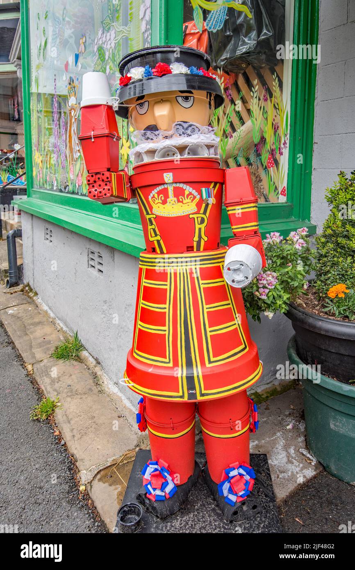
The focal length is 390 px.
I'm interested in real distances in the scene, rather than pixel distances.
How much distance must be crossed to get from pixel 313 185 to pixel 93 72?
1.84 m

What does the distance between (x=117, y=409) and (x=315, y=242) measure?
5.72 feet

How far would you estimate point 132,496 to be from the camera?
1841 mm

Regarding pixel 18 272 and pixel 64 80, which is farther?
pixel 18 272

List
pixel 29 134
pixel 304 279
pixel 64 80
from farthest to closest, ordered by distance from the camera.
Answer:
pixel 29 134, pixel 64 80, pixel 304 279

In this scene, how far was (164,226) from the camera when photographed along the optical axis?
161cm

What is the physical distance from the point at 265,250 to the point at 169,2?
1.37m

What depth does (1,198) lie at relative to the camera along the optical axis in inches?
326

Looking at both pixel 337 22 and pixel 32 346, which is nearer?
pixel 337 22

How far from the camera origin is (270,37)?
2.67 meters

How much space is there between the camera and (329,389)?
1.95 metres

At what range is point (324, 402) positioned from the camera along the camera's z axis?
2016 millimetres

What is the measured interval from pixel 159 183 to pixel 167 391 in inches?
33.3

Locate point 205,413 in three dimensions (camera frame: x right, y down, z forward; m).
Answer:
(0.12, 0.58, 1.75)

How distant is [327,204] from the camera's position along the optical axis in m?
2.75

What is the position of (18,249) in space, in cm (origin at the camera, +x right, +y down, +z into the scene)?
(-272, -60, 661)

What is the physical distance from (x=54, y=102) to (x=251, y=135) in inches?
98.2

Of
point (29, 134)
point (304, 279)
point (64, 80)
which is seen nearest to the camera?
point (304, 279)

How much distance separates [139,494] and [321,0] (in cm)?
325

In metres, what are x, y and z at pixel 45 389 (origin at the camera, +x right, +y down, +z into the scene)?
(-1.04, 0.83, 3.07)

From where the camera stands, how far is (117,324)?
277 centimetres

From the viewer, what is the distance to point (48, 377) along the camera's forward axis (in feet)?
10.6

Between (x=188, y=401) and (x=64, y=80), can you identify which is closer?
(x=188, y=401)
